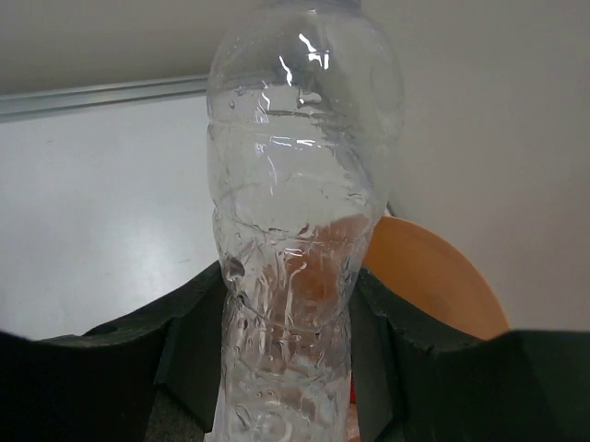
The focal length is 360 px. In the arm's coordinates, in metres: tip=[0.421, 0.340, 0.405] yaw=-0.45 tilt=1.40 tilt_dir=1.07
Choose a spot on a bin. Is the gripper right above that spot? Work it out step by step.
Bin: at (433, 276)
Spot straight below the gripper: (218, 372)
Offset right in the picture ≈ 0.204 m
Offset up in the picture ≈ 0.082 m
Picture right, in the arm's axes = (cos(yaw), sin(yaw)) = (cos(-0.45), sin(-0.45)) = (0.900, -0.435)
Picture up, in the arm's axes = (-sin(yaw), cos(yaw)) = (0.435, 0.900)
Move = offset right * picture right + offset up * picture up = 0.204 * (0.900, -0.435) + 0.082 * (0.435, 0.900) = (0.219, -0.015) m
Target = tip + move = (0.421, 0.340) + (0.219, -0.015) = (0.640, 0.325) m
Length of the move = sqrt(0.219^2 + (-0.015)^2) = 0.220 m
Lined up (within 0.02 m)? 0.220 >= 0.02, so no
